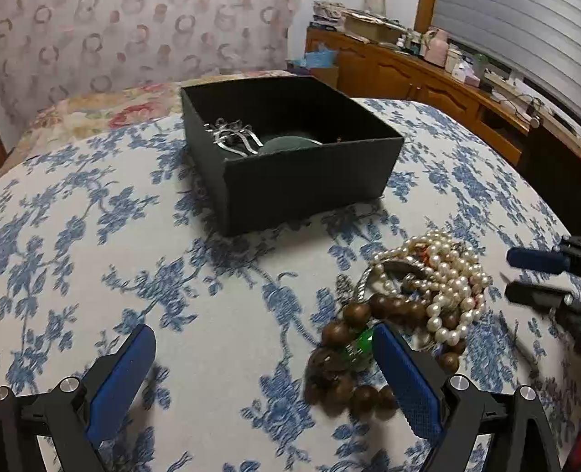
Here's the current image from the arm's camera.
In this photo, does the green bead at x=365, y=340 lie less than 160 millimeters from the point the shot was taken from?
yes
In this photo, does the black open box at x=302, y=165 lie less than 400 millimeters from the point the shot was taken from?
yes
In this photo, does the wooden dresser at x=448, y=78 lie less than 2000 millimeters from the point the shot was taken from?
yes
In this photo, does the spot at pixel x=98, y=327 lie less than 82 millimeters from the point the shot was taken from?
no
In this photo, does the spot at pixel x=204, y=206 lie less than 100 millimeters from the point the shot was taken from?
no
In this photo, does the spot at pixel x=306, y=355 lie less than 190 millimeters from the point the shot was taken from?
yes
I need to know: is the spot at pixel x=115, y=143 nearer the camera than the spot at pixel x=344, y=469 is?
no
